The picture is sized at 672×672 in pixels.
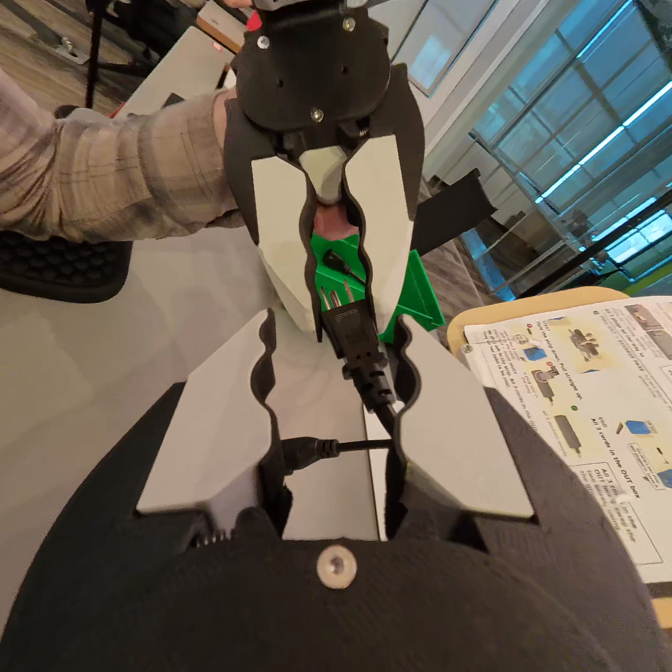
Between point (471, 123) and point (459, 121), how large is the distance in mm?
158

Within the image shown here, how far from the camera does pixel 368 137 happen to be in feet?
0.524

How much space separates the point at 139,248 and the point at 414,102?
0.411 meters

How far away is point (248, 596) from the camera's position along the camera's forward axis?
0.147 feet

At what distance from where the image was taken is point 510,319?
1.398 feet

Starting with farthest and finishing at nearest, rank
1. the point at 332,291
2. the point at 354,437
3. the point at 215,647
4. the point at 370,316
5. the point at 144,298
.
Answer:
1. the point at 354,437
2. the point at 144,298
3. the point at 332,291
4. the point at 370,316
5. the point at 215,647

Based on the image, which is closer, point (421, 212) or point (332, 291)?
point (332, 291)

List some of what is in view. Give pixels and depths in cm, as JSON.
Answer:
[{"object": "black mat", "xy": [47, 261], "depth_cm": 33.5}, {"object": "instruction sheet", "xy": [573, 398], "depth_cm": 35.2}, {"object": "green bin", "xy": [416, 291], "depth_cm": 66.4}, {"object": "plug", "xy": [352, 330], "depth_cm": 15.4}]

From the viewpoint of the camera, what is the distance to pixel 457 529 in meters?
0.063

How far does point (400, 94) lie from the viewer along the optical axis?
0.154 meters

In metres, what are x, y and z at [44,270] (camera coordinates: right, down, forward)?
(-0.296, -0.066, 0.329)

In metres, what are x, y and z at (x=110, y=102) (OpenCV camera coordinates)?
(-1.297, -1.336, 1.893)

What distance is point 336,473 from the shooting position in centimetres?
40.2

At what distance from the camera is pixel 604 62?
4.382m

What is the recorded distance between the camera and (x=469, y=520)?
0.060m

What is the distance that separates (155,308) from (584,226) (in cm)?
578.3

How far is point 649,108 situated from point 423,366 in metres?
7.003
